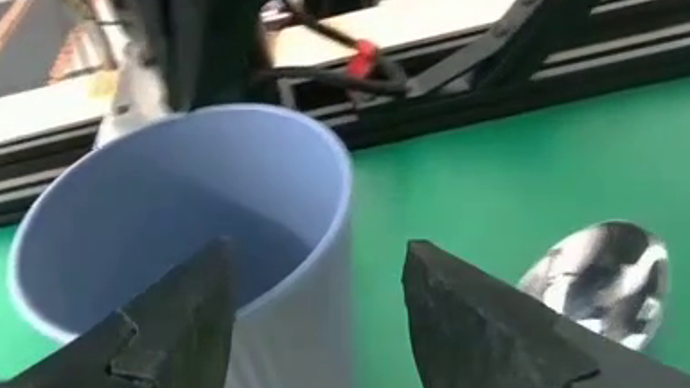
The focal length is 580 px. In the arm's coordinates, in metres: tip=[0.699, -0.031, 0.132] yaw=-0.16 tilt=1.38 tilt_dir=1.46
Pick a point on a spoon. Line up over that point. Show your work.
Spoon: at (597, 279)
Where the gripper would land: (323, 281)
Offset right in the picture ~ 0.081 m
Offset up in the picture ~ 0.055 m
Picture right, in the arm's axes = (cos(yaw), sin(yaw)) = (cos(-0.16), sin(-0.16)) = (0.987, -0.159)
Picture up, in the arm's axes = (-sin(yaw), cos(yaw)) = (0.159, 0.987)
Move = offset right * picture right + offset up * picture up = 0.081 * (0.987, -0.159) + 0.055 * (0.159, 0.987) = (0.089, 0.041) m
New position = tip + move = (0.699, -0.031) + (0.089, 0.041) = (0.788, 0.010) m
Distance to move = sqrt(0.089**2 + 0.041**2) = 0.098 m
Lined up to begin with (within 0.02 m)? 0.098 >= 0.02, so no
